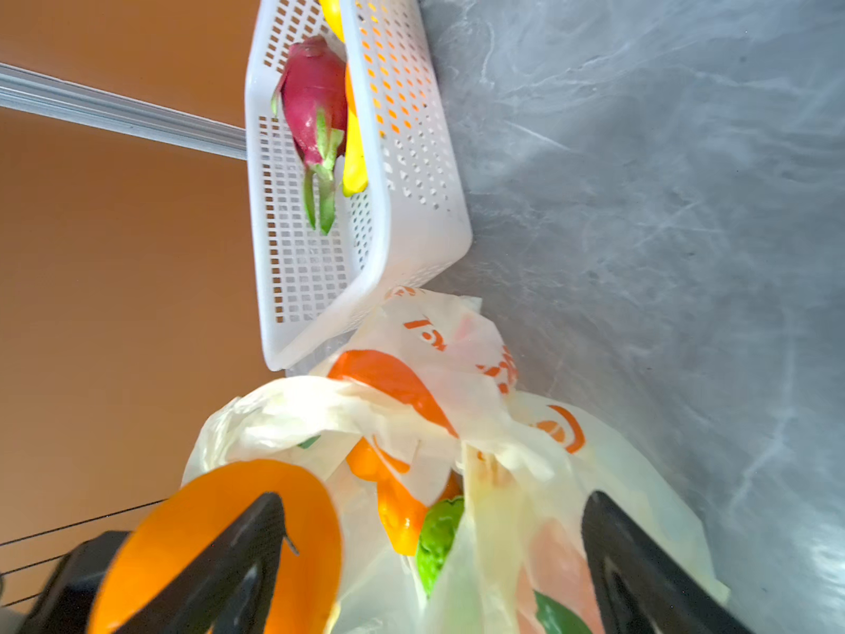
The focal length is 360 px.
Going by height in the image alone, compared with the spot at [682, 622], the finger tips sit higher.
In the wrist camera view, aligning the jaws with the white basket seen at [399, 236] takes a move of 15 millimetres to the left and 33 millimetres up.
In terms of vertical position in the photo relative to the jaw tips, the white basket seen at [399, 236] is further up.
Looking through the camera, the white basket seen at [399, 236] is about 191 millimetres away.
